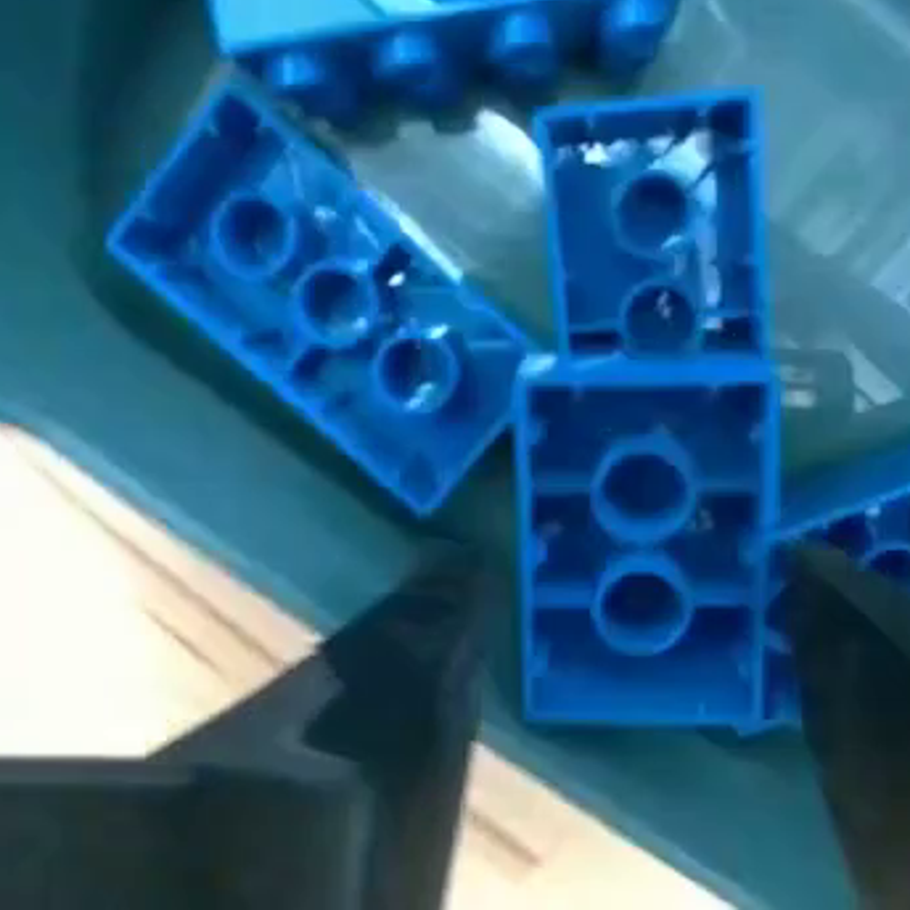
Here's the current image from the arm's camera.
### Which side of the blue brick near (652,160) would I tap, left or right as seen in the image, to move it farther from the blue block near (252,234)?
left

### Sliding the blue brick near (652,160) straight sideways out of the frame, which way is the longer trip, left or right?
left

